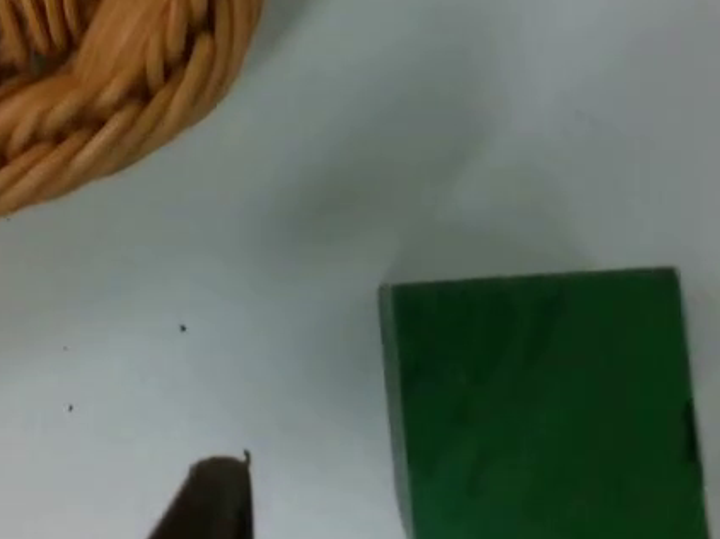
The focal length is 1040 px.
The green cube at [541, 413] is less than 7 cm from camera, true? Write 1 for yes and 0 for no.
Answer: 0
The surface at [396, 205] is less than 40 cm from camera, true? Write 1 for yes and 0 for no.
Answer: 1
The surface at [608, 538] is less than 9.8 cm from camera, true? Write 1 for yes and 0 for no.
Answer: 0
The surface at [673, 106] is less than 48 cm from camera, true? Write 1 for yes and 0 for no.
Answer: 1
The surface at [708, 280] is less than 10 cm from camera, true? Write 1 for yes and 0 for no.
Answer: 0
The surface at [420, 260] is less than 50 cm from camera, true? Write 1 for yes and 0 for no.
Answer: 1
